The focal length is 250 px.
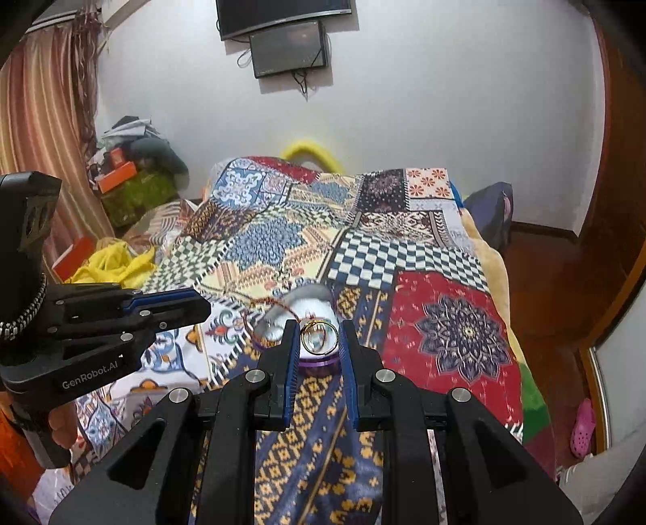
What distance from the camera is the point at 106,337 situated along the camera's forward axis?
0.287ft

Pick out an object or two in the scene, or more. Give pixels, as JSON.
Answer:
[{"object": "screen", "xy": [289, 49]}, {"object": "gold ring", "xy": [319, 337]}]

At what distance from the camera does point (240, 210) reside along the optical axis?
59.7cm

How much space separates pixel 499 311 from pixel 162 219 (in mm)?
1273

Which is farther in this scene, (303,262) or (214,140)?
(214,140)

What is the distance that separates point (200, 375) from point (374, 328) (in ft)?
0.650

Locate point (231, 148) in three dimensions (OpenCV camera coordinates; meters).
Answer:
(-0.536, -0.757, 1.404)

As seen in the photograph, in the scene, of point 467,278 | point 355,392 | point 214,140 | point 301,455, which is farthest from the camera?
point 214,140

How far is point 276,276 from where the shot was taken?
33.7 centimetres

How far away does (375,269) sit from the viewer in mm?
334

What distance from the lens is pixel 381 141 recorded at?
1.208 metres

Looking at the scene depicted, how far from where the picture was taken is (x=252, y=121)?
126.8 cm

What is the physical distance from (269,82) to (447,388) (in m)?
1.506

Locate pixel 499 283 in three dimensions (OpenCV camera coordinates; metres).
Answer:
(0.345, 0.030, 0.375)

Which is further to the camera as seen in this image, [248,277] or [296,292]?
[248,277]

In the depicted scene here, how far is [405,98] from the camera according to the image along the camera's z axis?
1.018m

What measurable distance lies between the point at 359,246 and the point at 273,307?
16.3 centimetres

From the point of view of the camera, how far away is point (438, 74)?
87.6 cm
